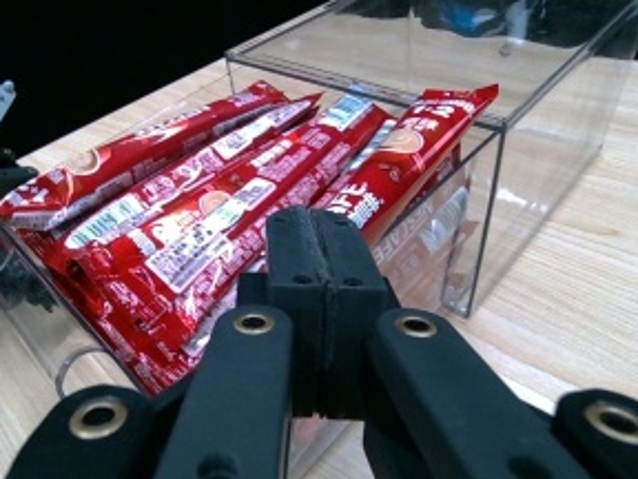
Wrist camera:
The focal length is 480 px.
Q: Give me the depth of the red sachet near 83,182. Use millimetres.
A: ~192 millimetres
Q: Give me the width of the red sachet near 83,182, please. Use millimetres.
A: ~18 millimetres
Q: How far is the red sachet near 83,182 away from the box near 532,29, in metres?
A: ~0.294 metres
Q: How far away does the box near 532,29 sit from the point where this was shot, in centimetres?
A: ~30.9 centimetres
